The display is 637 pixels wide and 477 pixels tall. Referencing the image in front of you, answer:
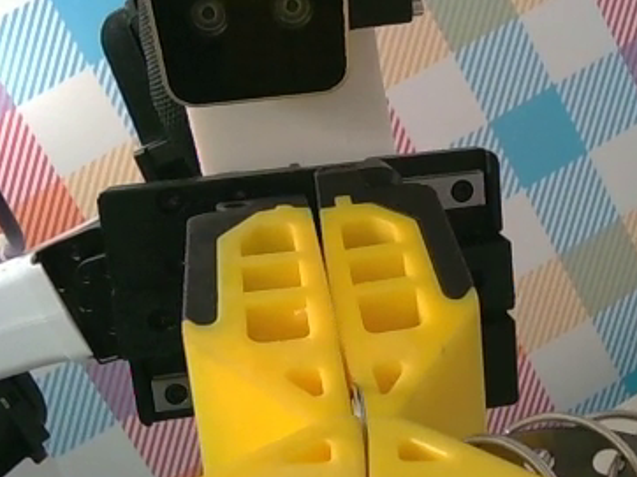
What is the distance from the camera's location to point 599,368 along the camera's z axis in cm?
81.8

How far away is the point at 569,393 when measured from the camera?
82.0 centimetres

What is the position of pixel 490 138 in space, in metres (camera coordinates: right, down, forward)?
(0.194, -0.114, 0.767)

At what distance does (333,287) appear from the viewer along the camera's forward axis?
125mm

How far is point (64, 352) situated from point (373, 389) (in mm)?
257

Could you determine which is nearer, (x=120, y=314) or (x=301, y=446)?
(x=301, y=446)

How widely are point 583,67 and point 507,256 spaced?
0.66 metres

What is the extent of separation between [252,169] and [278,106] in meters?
0.02

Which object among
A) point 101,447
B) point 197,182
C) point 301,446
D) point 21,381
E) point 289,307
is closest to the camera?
point 301,446

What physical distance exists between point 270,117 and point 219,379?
74 mm

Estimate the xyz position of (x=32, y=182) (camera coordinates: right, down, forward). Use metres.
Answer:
(-0.303, -0.061, 0.747)

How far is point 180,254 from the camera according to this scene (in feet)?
0.55

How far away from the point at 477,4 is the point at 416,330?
27.78 inches

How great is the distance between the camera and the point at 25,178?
746mm

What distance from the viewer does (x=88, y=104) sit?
73.8cm

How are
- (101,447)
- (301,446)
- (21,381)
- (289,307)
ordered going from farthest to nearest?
(101,447), (21,381), (289,307), (301,446)

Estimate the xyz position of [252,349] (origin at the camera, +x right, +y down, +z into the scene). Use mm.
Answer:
(-10, 18, 113)

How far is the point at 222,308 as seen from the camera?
121 mm

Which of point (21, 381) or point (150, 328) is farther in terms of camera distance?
point (21, 381)

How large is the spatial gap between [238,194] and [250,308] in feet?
0.16

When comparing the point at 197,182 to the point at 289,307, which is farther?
the point at 197,182

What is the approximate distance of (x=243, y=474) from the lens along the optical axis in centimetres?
7.7

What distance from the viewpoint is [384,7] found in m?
0.16
